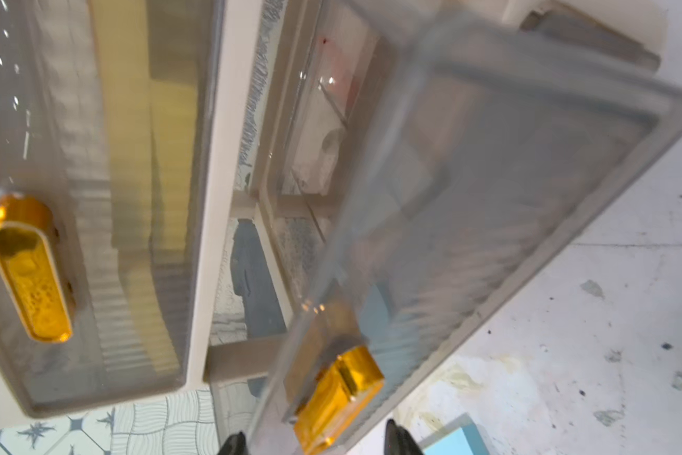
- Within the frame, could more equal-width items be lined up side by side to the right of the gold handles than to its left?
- Yes.
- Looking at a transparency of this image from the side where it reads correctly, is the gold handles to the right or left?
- Left.
